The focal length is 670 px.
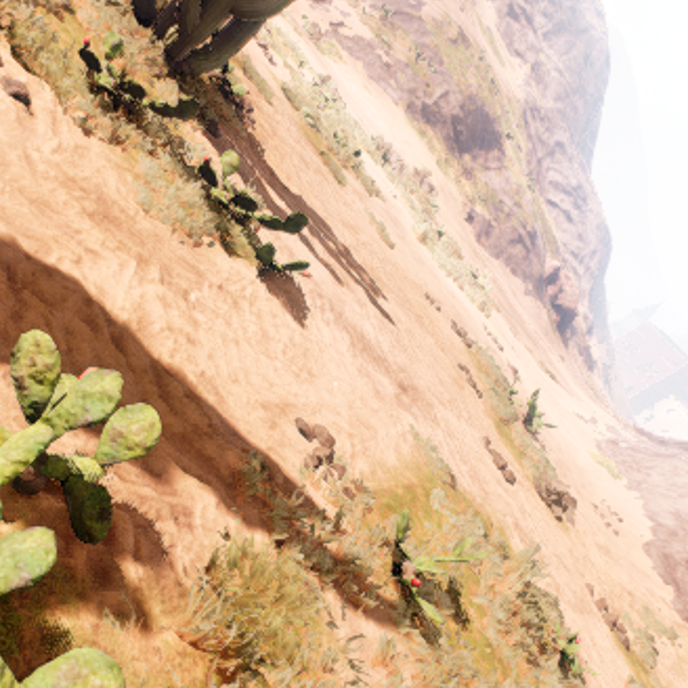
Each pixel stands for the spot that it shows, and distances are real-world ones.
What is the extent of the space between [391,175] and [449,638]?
17376 mm

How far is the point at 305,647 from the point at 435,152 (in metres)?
32.8

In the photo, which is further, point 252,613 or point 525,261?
point 525,261

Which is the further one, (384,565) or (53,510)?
(384,565)

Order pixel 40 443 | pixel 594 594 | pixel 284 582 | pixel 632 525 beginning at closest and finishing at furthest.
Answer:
pixel 40 443 → pixel 284 582 → pixel 594 594 → pixel 632 525

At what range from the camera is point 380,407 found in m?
5.95

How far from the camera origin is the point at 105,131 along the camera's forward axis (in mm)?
4492

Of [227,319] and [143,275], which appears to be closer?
[143,275]

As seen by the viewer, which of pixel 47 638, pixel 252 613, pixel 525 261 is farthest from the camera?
pixel 525 261

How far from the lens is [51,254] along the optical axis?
10.5 feet

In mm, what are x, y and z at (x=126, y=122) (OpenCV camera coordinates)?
(-1661, -1670, 5119)

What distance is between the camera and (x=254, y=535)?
3.13 meters

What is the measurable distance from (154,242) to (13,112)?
1.03 metres

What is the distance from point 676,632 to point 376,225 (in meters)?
8.26

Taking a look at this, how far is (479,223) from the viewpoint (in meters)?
35.7

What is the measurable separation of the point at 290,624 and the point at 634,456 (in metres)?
18.8

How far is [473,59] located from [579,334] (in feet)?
95.1

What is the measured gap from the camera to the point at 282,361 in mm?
4760

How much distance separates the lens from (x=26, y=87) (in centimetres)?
389

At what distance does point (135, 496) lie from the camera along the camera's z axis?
253 cm

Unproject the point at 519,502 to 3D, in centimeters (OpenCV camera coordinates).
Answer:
(214, 197, 830)

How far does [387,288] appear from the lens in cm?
955

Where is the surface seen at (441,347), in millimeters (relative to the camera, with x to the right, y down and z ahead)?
(1457, 70, 10313)
